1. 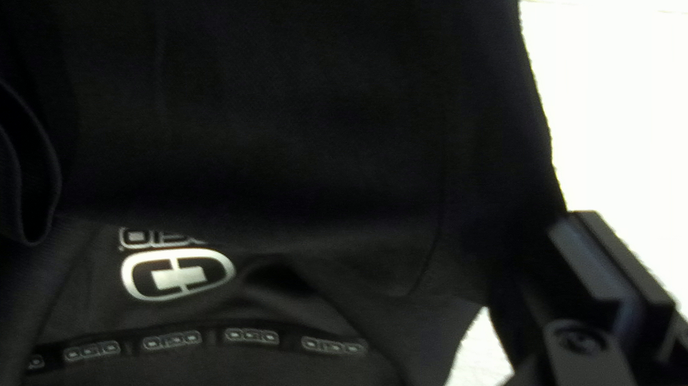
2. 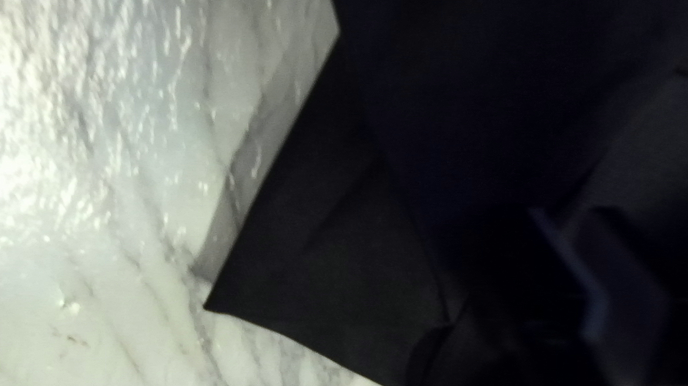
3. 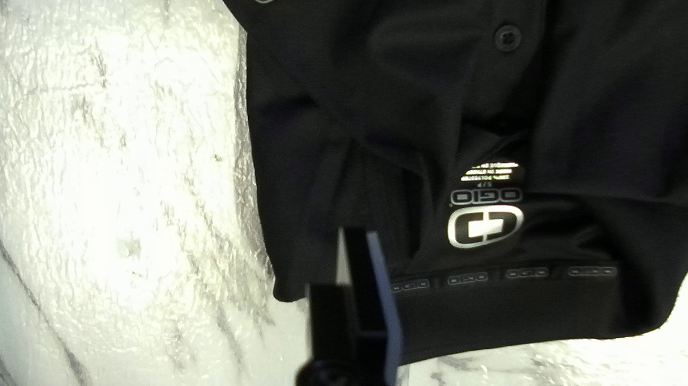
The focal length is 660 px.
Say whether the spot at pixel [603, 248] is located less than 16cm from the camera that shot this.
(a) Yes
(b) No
b
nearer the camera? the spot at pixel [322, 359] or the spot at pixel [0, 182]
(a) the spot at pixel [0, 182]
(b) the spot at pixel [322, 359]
b
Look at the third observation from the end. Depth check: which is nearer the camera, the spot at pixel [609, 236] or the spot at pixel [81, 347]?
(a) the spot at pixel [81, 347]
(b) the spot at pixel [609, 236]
b
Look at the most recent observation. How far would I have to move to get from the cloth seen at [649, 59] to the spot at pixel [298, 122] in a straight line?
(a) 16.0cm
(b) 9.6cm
a
